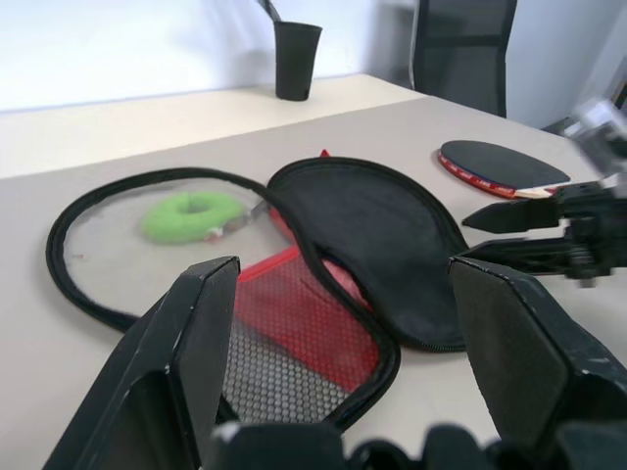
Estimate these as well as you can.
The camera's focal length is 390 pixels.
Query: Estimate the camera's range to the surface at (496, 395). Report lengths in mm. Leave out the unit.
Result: 77
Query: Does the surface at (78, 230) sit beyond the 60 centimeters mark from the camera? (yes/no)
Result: No.
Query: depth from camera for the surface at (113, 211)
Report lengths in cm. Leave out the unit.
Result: 33.4
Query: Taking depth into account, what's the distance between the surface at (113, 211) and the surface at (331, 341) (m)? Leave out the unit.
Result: 0.228
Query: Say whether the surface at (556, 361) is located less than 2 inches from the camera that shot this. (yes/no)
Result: No.
